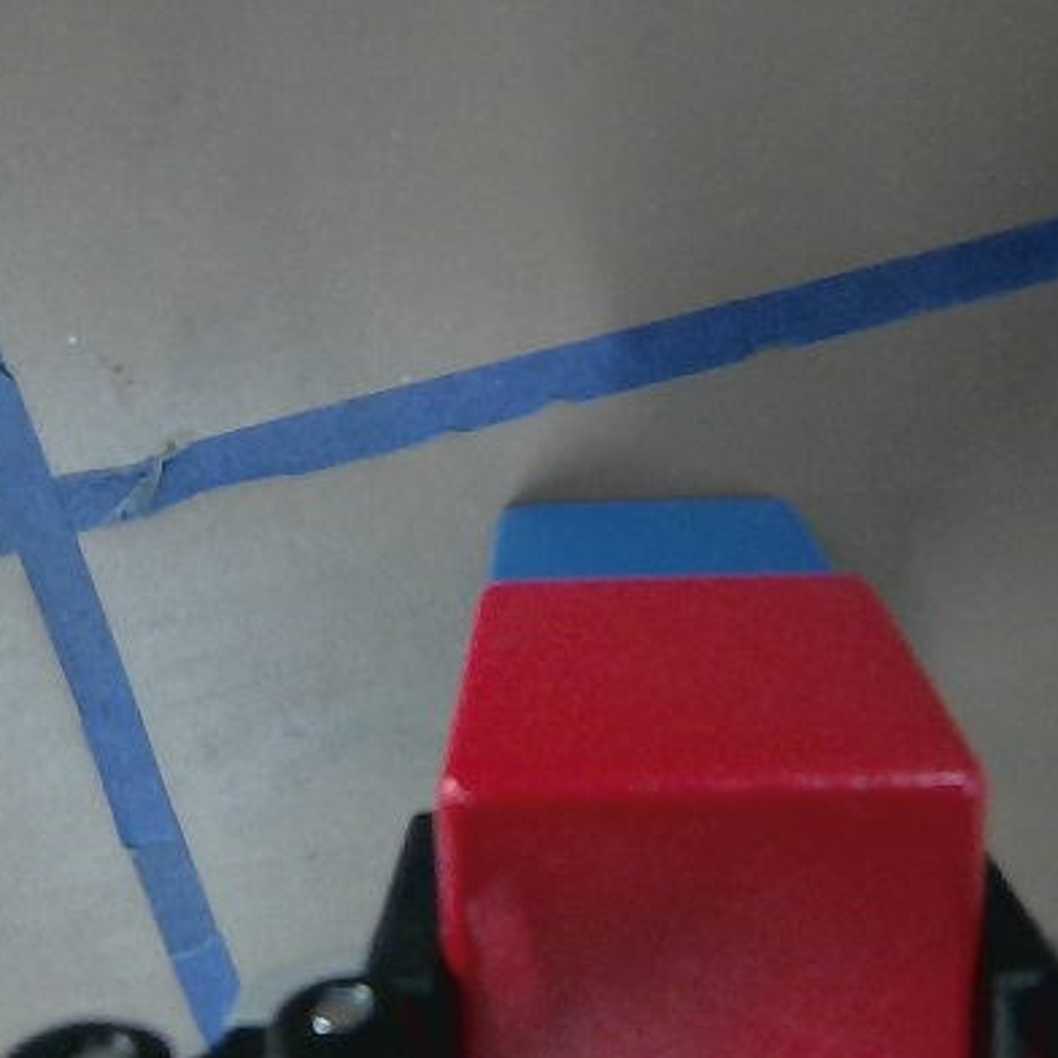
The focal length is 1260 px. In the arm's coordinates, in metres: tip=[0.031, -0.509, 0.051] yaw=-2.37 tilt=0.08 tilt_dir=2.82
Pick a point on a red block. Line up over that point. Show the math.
Red block: at (708, 827)
Spot straight below the gripper: (647, 693)
Gap right in the image: about -0.002 m
Gap up in the image: about 0.028 m, ignoring height (the point only appears below the landing spot because of the viewpoint)
Image right, in the arm's axes = (cos(yaw), sin(yaw)) = (cos(-2.37), sin(-2.37)) = (-0.717, -0.697)
Image up, in the arm's axes = (-sin(yaw), cos(yaw)) = (0.697, -0.717)
Move = gap right * image right + gap up * image up = -0.002 * (-0.717, -0.697) + 0.028 * (0.697, -0.717) = (0.021, -0.019) m
Target = tip + move = (0.031, -0.509) + (0.021, -0.019) = (0.052, -0.528) m
Distance to move = sqrt(0.021^2 + (-0.019)^2) = 0.028 m
Lined up before moving (within 0.02 m)? 0.028 >= 0.02, so no
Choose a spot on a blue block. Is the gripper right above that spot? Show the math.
Blue block: at (654, 538)
Spot straight below the gripper: (647, 693)
Gap right in the image: about 0.000 m
Gap up in the image: about 0.033 m
Image right, in the arm's axes = (cos(yaw), sin(yaw)) = (cos(-2.37), sin(-2.37)) = (-0.717, -0.697)
Image up, in the arm's axes = (-sin(yaw), cos(yaw)) = (0.697, -0.717)
Move = gap right * image right + gap up * image up = 0.000 * (-0.717, -0.697) + 0.033 * (0.697, -0.717) = (0.023, -0.024) m
Target = tip + move = (0.031, -0.509) + (0.023, -0.024) = (0.054, -0.533) m
Distance to move = sqrt(0.023^2 + (-0.024)^2) = 0.033 m
Lined up (within 0.02 m)? 0.033 >= 0.02, so no
